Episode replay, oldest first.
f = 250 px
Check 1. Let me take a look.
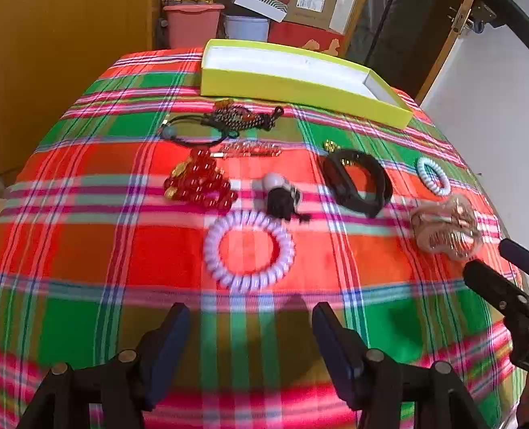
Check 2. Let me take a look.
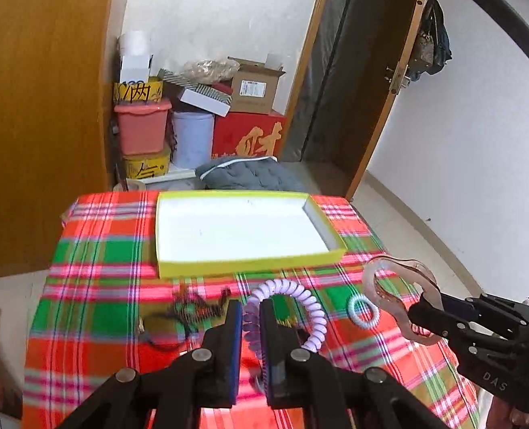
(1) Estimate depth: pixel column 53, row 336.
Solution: Estimated at 7.0 inches.
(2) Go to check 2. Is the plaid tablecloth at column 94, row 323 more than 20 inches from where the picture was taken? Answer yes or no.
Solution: No
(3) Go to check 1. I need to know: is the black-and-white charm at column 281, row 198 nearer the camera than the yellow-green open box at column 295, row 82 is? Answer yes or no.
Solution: Yes
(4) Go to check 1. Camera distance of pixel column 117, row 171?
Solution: It's roughly 6.5 inches from the lens.
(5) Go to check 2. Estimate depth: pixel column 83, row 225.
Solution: Estimated at 12.8 inches.
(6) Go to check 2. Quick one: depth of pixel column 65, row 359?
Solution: I'd estimate 6.4 inches.
